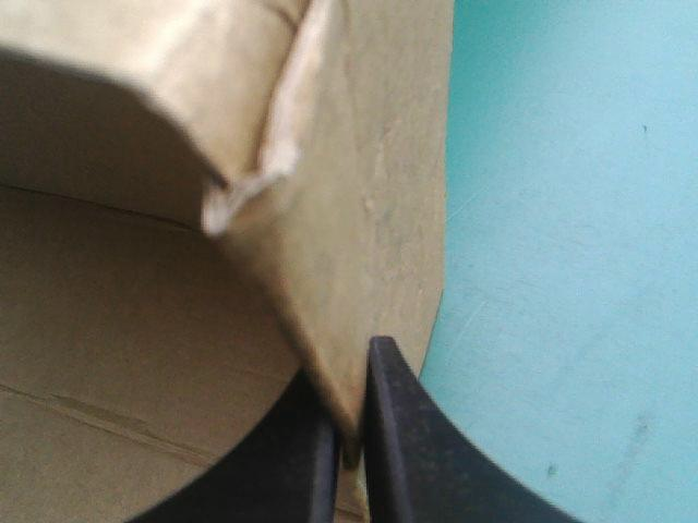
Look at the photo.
the spot at pixel <693, 63> or the spot at pixel <430, 406> nearer camera	spot at pixel <430, 406>
the spot at pixel <552, 174> z distance from camera (mm)	259
depth of the spot at pixel <227, 348> (mm)	199
extra depth of the spot at pixel <57, 341> over the spot at pixel <454, 449> (mm)	133
